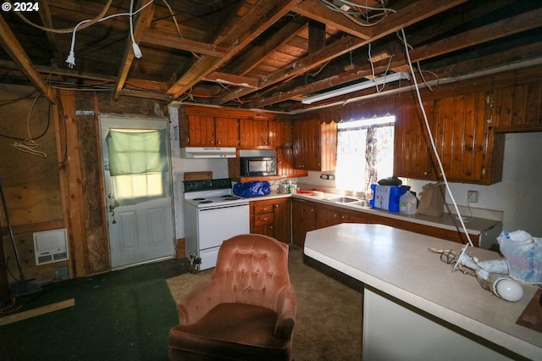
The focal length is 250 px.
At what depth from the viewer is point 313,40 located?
6.32ft

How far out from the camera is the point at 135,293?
3000mm

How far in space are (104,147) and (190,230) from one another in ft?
5.53

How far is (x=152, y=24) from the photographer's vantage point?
5.92 ft

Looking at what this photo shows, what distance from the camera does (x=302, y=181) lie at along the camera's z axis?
5.16 meters

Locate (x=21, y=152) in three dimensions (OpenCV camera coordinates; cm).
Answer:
(-301, -34, 300)

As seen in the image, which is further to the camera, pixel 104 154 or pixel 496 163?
pixel 104 154

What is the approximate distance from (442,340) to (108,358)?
2431 millimetres

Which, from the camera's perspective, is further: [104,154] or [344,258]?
[104,154]

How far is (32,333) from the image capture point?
2324 mm

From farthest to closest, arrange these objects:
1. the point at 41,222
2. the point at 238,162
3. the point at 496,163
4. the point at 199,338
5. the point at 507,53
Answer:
the point at 238,162 > the point at 41,222 > the point at 496,163 > the point at 507,53 > the point at 199,338

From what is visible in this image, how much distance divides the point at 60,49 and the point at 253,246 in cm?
243

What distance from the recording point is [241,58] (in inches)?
97.9

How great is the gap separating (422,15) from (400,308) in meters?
1.69

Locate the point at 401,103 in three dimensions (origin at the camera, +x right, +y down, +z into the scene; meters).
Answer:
(1.63, -0.95, 3.10)

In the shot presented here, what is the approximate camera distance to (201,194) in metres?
4.21

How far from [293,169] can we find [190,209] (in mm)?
2132

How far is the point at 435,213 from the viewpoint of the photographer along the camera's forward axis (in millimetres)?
2883

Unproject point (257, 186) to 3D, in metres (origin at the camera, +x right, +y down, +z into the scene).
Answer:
(-0.23, 0.09, 4.27)

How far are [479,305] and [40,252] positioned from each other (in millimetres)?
4372

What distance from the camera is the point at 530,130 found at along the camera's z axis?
228 cm

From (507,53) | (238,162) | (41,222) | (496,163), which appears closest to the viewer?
(507,53)

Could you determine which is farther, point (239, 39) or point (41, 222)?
point (41, 222)
